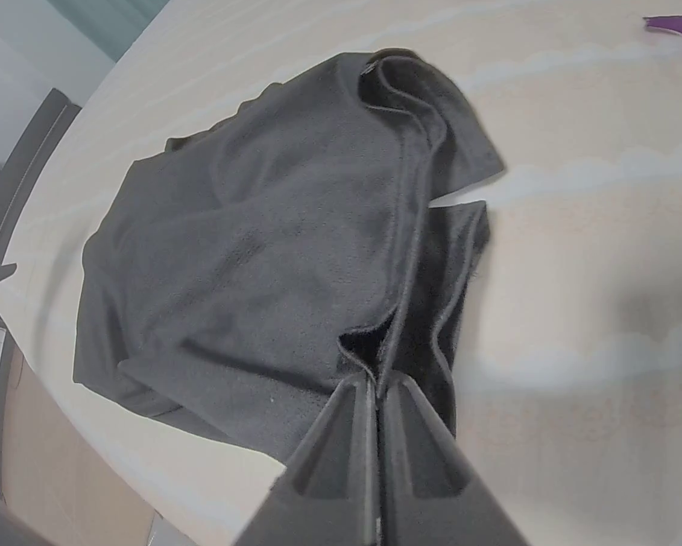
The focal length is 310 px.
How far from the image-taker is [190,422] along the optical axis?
15.4 centimetres

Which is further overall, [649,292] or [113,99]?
[113,99]

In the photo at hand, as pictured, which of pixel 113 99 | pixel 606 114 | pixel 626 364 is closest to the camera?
pixel 626 364

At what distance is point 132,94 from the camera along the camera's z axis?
0.465m

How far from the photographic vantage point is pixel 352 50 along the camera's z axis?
20.0cm

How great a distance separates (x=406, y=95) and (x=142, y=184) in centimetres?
22.7

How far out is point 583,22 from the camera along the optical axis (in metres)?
0.118

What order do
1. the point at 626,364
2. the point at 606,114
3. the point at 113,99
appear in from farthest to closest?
the point at 113,99 > the point at 606,114 > the point at 626,364

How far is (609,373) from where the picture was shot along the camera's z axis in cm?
8.4

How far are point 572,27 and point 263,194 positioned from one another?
213 millimetres

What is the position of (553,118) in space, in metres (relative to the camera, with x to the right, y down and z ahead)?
(0.102, -0.071, 0.117)

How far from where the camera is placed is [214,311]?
0.157m

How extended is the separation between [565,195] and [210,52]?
45.1 cm

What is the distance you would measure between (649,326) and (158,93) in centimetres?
55.7

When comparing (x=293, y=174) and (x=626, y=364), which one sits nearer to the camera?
(x=626, y=364)

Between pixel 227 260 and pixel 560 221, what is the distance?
0.511 feet

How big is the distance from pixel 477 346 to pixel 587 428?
4.9cm

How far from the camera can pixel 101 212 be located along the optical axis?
0.323 m

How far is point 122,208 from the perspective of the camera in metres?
0.237

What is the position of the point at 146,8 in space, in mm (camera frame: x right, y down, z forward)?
(-1271, -1555, 1338)

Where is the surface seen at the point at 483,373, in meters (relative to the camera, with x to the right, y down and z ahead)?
(0.050, 0.038, 0.106)

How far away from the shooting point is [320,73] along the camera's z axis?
0.151 m

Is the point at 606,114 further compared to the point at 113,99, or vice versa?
the point at 113,99
